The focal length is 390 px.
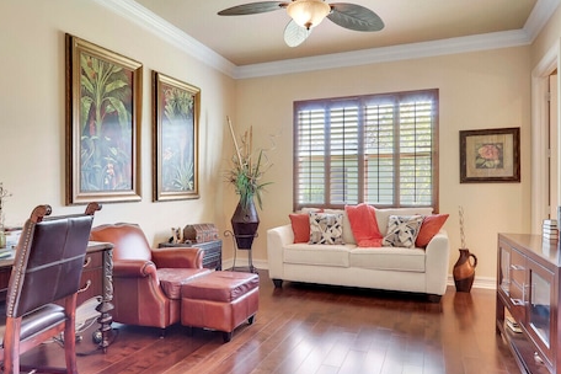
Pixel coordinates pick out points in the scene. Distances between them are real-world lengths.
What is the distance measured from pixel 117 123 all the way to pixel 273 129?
93.7 inches

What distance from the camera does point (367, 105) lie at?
16.5 ft

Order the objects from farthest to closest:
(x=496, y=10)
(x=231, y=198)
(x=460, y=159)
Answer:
(x=231, y=198), (x=460, y=159), (x=496, y=10)

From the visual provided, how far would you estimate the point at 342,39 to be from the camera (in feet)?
14.9

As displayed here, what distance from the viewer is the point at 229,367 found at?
2.50 metres

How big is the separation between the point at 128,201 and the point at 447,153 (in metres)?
3.62

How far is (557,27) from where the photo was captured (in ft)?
10.9

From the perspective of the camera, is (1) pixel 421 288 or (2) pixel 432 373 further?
(1) pixel 421 288

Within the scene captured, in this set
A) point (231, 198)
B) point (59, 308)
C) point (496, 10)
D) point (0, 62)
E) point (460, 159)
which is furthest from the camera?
point (231, 198)

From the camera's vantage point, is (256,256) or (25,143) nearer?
(25,143)

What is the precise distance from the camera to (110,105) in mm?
3507

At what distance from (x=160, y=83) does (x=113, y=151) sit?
40.0 inches

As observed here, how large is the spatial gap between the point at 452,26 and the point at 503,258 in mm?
2580

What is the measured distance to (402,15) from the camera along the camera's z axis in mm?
3873

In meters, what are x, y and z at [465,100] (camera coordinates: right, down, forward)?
(2.19, -1.03, 4.56)

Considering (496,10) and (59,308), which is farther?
(496,10)

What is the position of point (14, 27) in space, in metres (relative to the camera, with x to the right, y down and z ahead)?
(-1.88, -1.13, 2.73)

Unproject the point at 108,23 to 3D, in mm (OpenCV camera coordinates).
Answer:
(-1559, -1482, 3507)

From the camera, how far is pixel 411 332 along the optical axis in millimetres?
3080

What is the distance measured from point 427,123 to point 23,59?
4148mm

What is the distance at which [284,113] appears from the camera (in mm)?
5425

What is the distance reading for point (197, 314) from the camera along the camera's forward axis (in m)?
2.95

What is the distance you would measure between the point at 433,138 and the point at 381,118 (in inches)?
26.6
